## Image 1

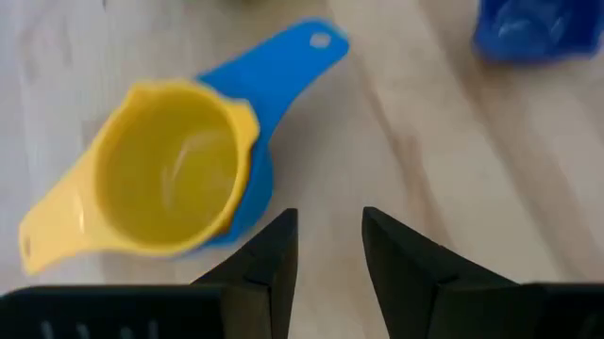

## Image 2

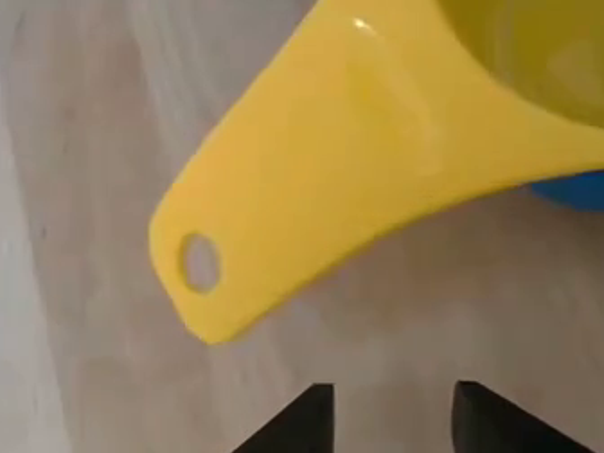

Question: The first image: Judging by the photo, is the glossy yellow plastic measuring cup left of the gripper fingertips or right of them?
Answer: left

